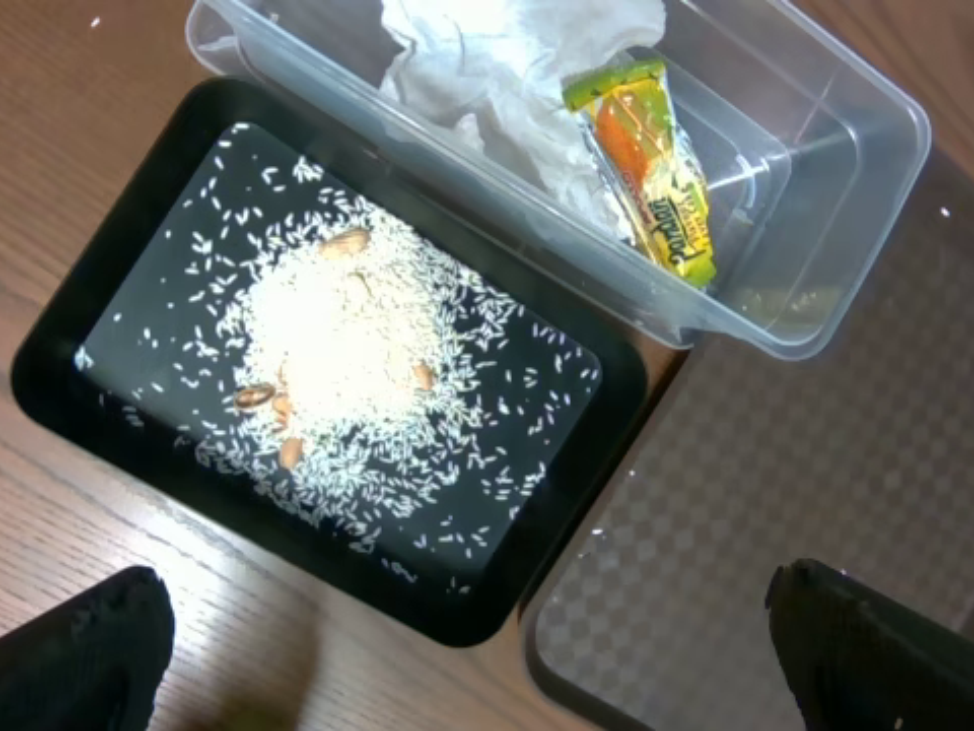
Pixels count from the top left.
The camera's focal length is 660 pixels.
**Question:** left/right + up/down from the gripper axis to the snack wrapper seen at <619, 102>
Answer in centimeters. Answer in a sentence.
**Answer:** The in-plane displacement from the gripper axis to the snack wrapper seen at <619, 102> amounts to 8 cm to the right and 5 cm up.

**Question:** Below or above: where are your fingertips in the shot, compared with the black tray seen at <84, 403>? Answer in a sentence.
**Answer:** In the shot, the fingertips are below the black tray seen at <84, 403>.

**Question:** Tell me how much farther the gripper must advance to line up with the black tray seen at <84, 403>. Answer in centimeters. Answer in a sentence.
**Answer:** The axial distance from the jaws to the black tray seen at <84, 403> is 22 cm.

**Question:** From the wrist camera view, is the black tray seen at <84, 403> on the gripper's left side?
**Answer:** yep

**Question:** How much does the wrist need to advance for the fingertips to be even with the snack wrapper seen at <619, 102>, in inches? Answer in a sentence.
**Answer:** Along the tool axis, the snack wrapper seen at <619, 102> sits beyond the tool tip by 11 in.

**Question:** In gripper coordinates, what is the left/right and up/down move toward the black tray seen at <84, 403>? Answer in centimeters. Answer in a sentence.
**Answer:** The in-plane displacement from the gripper axis to the black tray seen at <84, 403> amounts to 19 cm to the left and 9 cm down.

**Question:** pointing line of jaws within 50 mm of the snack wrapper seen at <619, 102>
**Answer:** nope

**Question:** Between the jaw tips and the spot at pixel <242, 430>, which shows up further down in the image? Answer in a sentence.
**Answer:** In the image, the jaw tips appear further down.

